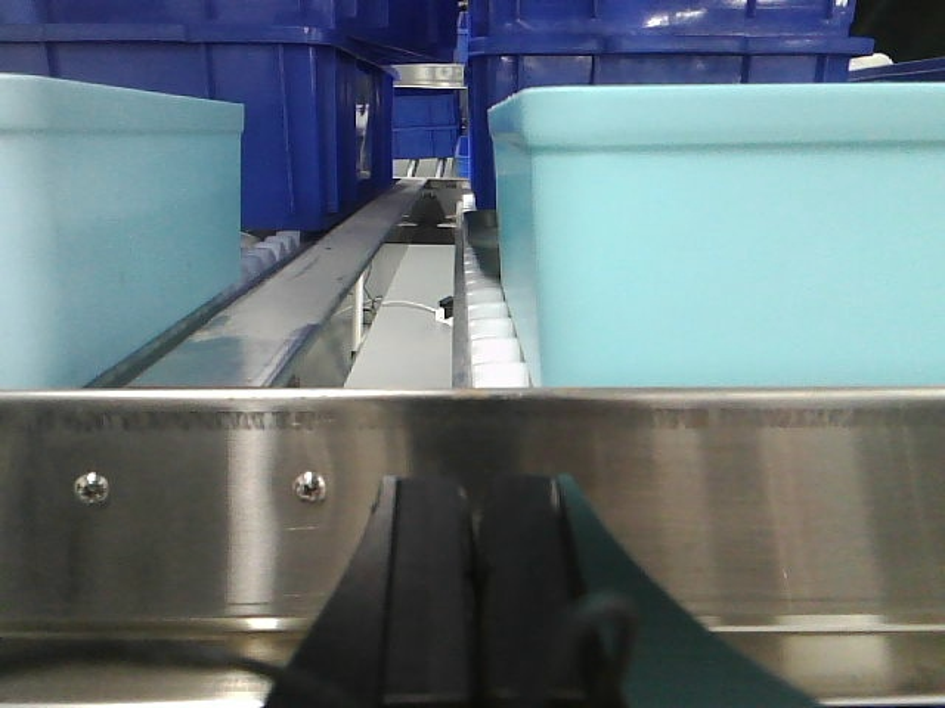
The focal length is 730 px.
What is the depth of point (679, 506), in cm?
22.4
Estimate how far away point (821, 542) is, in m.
0.223
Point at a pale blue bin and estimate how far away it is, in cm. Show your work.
Pixel: (120, 177)
Edges: (121, 89), (121, 357)
Apparent size = 357 - 89 = 268 px
Physical size: about 11.1 cm
Distance from the camera = focal length * physical size / apparent size = 730 * 11.1 / 268 = 30.2 cm
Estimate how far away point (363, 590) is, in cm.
8.6
